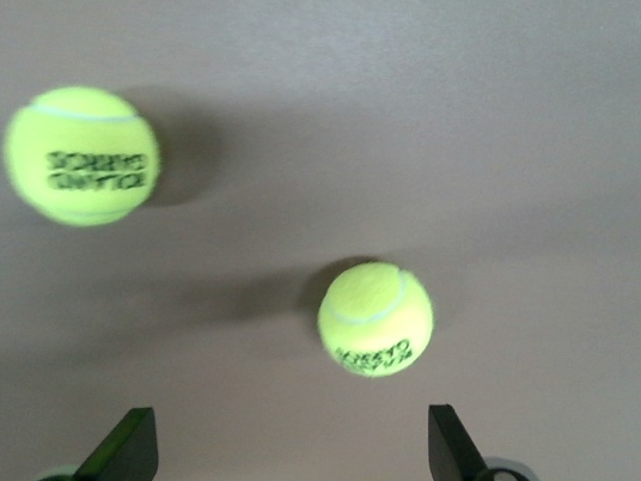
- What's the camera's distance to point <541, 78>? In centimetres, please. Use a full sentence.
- In this image, the depth of point <541, 78> is roughly 27.7 cm.
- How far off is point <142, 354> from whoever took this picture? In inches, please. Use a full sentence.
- Looking through the camera, point <142, 354> is about 12.2 in away.
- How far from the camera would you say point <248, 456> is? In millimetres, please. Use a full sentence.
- The camera sees point <248, 456> at a depth of 346 mm.
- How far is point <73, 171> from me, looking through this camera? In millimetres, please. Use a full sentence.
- The distance from the camera to point <73, 171> is 208 mm.
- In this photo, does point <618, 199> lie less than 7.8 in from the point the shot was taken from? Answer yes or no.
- no
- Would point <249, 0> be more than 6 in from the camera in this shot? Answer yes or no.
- yes
